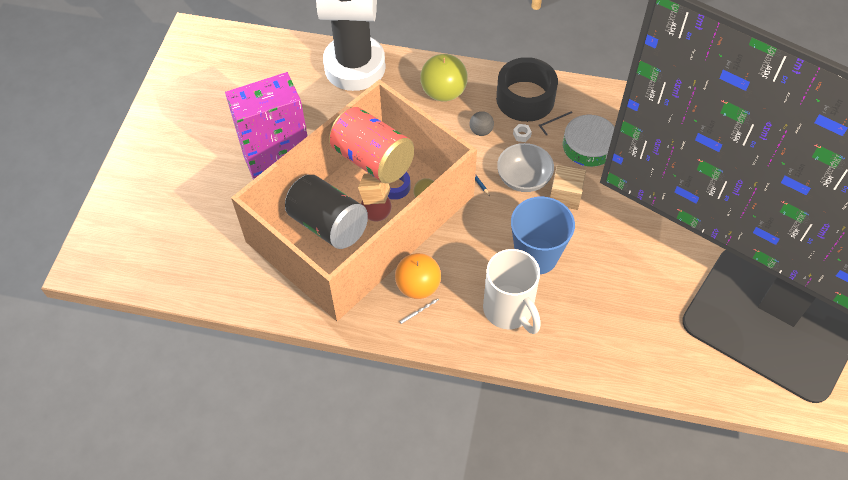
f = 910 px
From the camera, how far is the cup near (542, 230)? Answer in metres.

1.37

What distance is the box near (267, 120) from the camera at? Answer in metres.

1.34

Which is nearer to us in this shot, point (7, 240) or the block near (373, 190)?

block near (373, 190)

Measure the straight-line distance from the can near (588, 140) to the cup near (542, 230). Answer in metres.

0.18

